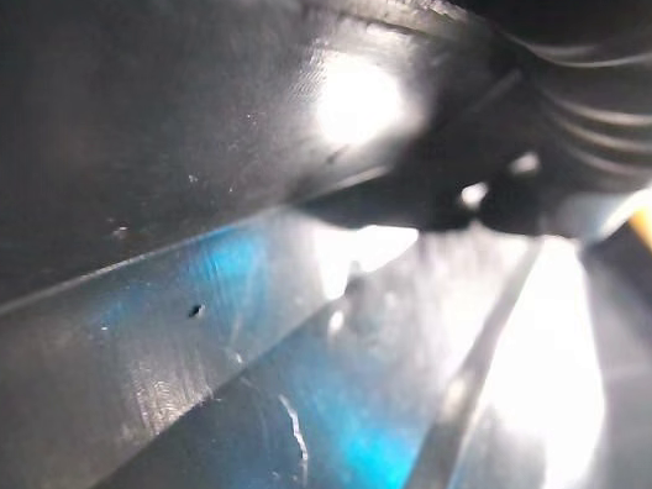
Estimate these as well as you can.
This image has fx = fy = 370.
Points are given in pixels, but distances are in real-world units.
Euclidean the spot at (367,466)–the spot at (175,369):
44 millimetres
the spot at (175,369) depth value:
73 millimetres
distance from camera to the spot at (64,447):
61 millimetres
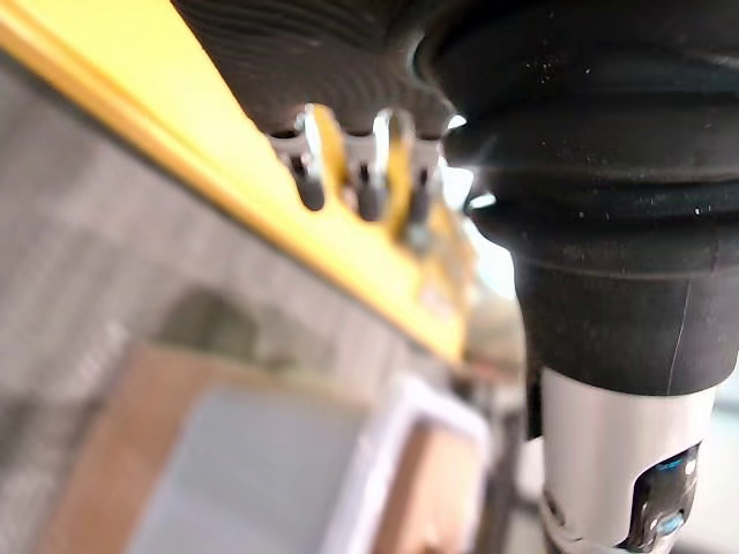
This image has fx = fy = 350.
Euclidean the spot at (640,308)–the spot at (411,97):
70 millimetres
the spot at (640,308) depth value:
58 millimetres
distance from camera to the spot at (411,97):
88 millimetres
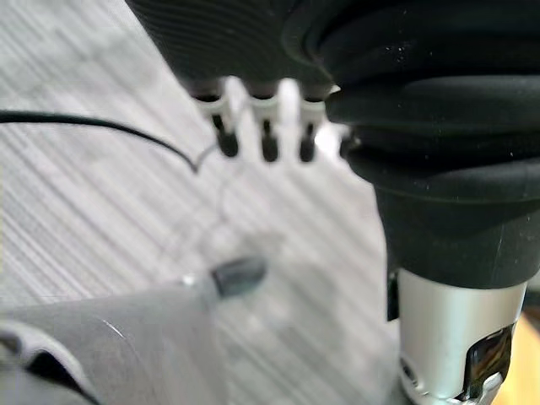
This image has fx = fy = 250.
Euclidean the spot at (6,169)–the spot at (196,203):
336 millimetres
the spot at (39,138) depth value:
485 millimetres
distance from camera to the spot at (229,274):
531 millimetres
